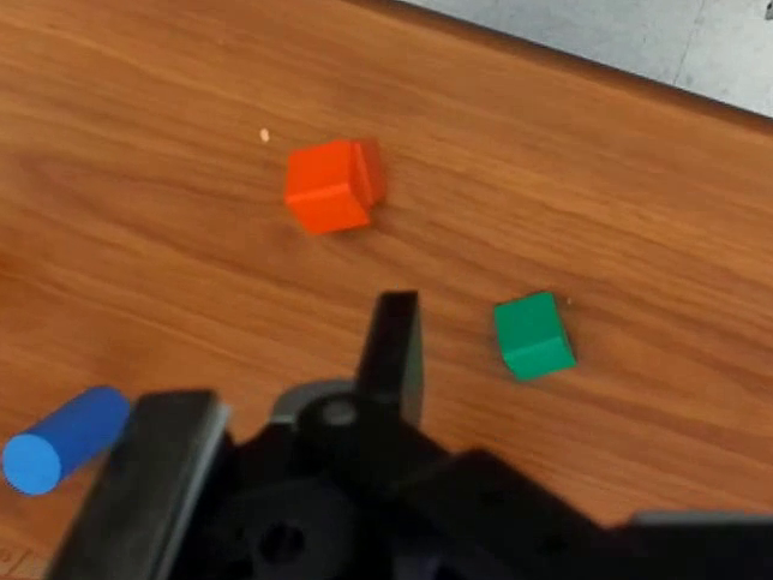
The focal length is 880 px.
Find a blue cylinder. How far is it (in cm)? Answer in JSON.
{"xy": [78, 429], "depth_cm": 41.8}
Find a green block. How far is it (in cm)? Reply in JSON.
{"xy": [532, 336], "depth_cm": 40.6}
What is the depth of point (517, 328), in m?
0.411
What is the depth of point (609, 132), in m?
0.404
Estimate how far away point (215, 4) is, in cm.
41.5
